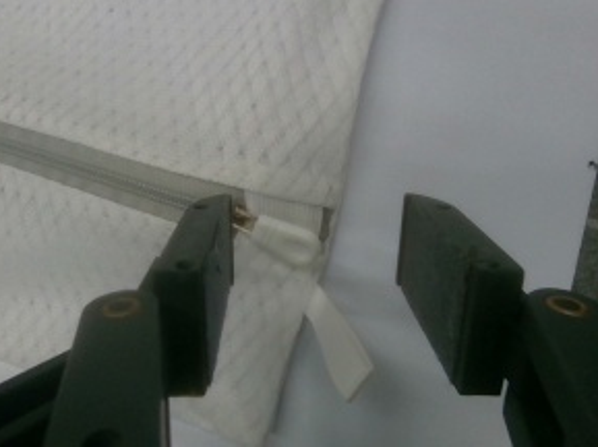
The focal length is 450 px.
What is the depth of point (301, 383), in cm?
15.3
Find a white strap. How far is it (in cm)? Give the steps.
Position in the image: (340, 348)
Endpoints: (320, 350), (352, 331)
Apparent size = √((352 - 320)² + (350 - 331)²) = 37 px
True size ≈ 1.3 cm
Distance from the camera = focal length · true size / apparent size = 450 · 1.3 / 37 = 15.8 cm
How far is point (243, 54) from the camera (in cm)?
16.7
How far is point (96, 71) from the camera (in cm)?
17.8
